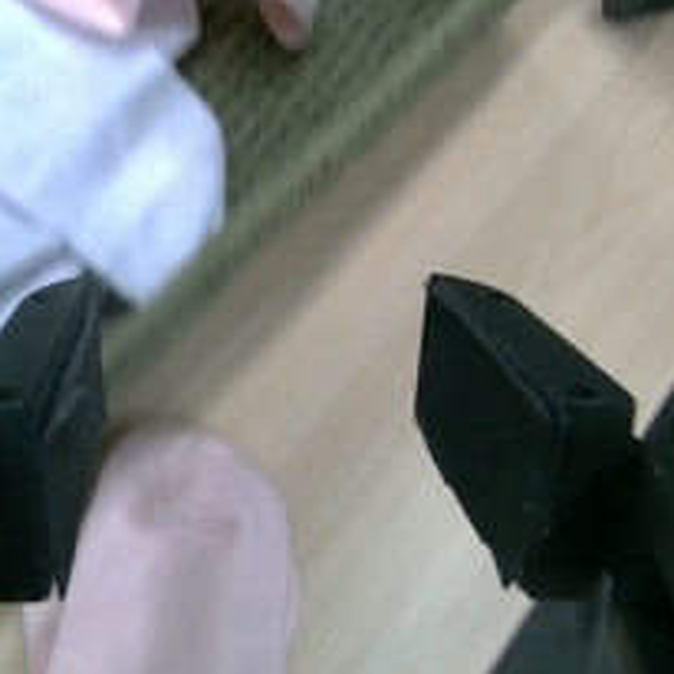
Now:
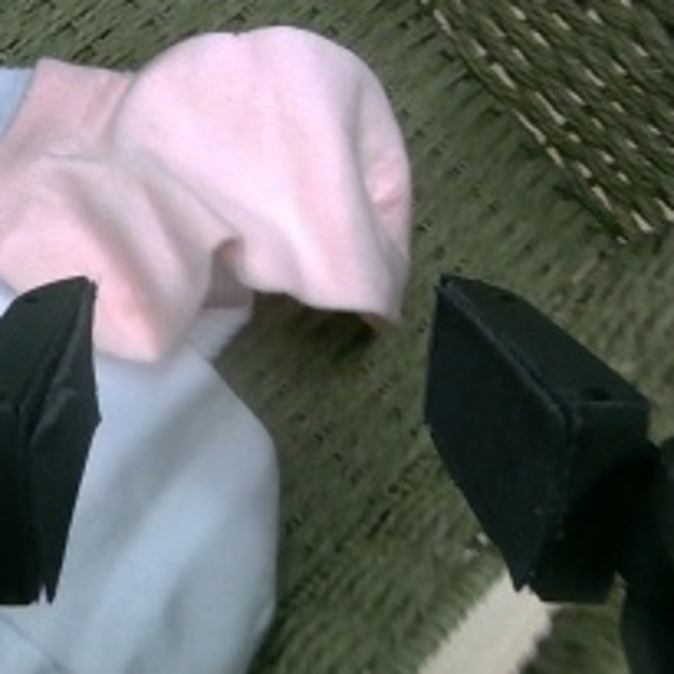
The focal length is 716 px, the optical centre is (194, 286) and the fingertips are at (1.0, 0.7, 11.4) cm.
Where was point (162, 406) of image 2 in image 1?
[131, 83]
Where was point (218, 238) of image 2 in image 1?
out of view
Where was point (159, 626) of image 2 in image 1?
[138, 230]
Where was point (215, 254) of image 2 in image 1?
out of view
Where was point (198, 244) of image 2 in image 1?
out of view
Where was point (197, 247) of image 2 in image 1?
out of view
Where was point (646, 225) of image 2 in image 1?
out of view
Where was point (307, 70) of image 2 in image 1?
out of view
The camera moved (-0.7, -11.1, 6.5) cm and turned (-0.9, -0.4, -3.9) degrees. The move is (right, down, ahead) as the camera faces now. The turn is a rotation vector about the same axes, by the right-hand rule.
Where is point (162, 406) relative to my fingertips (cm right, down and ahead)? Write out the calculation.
Same point in image 1: (131, 83)
Lens distortion: small
With the camera's turn undone = (131, 83) rotated by (0.9, 0.4, 3.9) degrees = (150, 67)
Disparity in y = 67 − 406 = -339 px
Pixels from centre = 67 − 286 = -219 px
Depth = (focal length × move down − pixels from centre × move ahead) / disparity = (716 × (-11.1) − (-219) × 6.5) / (-339) = (-7947.6 − (-1423.5)) / (-339) = -6524.1 / (-339) = 19.2 cm
Right of the camera = (x − centre x) × depth / focal length = (162 − 194) × 19.2 / 716 = -0.9 cm
Down from the camera = (y − centre y) × depth / focal length = (406 − 286) × 19.2 / 716 = 3.2 cm
Offset = (right, down, depth) − fingertips = (-0.9, 3.2, 19.2) − (1.0, 0.7, 11.4) = (-1.9, 2.5, 7.8) cm
Between the fingers? no
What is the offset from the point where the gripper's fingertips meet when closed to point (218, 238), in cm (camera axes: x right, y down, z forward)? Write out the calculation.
Same point in image 1: out of view, so can't triangulate
Depth ≈ 15.6 cm
Right of the camera = (x − centre x) × depth / focal length = (218 − 194) × 15.6 / 716 = 0.5 cm
Down from the camera = (y − centre y) × depth / focal length = (238 − 286) × 15.6 / 716 = -1.0 cm
Offset = (right, down, depth) − fingertips = (0.5, -1.0, 15.6) − (1.0, 0.7, 11.4) = (-0.5, -1.7, 4.2) cm
Between the fingers? no
